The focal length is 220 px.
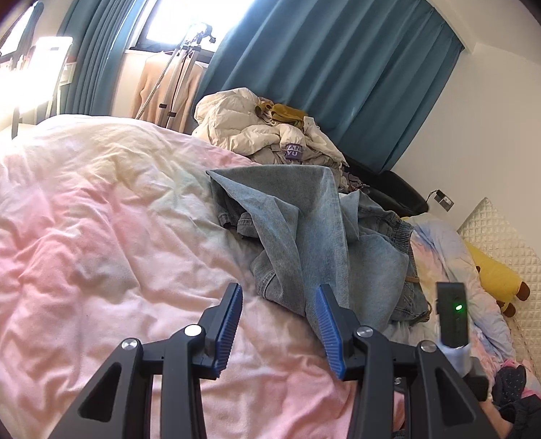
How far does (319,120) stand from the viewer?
4.881 feet

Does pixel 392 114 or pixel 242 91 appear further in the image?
pixel 392 114

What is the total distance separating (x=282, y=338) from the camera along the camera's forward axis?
0.23 m

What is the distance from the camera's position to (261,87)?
1267 mm

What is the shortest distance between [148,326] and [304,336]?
0.610 ft

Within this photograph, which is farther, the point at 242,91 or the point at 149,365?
the point at 242,91

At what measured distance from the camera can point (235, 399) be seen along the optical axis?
154 millimetres

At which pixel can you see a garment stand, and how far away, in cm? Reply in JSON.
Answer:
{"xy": [176, 77], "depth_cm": 97.6}

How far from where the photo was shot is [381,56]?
1.15m

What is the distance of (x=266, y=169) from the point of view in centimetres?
41.3

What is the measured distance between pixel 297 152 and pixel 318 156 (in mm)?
149

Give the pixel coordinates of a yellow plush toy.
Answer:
(494, 272)

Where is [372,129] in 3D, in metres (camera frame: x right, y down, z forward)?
(0.821, -0.745, 1.570)

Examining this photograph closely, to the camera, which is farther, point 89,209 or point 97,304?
point 89,209

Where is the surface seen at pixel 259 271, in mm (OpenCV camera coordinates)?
(-15, 72, 302)

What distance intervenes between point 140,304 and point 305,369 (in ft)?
0.66

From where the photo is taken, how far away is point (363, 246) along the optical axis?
0.38 meters

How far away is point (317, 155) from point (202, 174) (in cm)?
83.9

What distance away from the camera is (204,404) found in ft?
0.46
